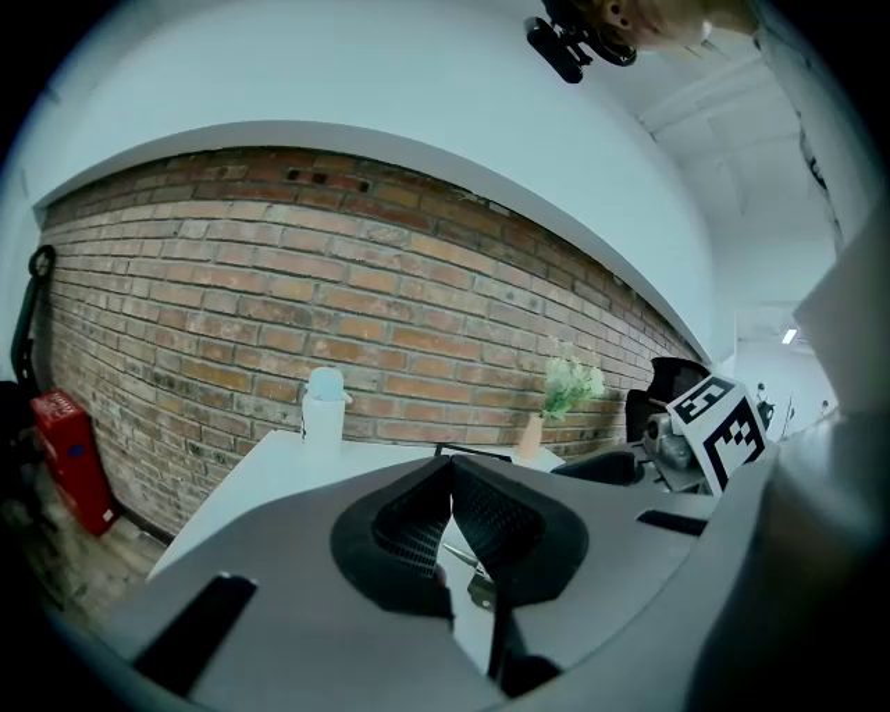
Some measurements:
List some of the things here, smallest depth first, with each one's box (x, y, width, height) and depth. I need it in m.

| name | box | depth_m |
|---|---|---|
| black chair | [552, 449, 92, 38] | 0.163 |
| white bottle | [302, 367, 50, 92] | 0.349 |
| flower vase | [517, 414, 27, 46] | 0.549 |

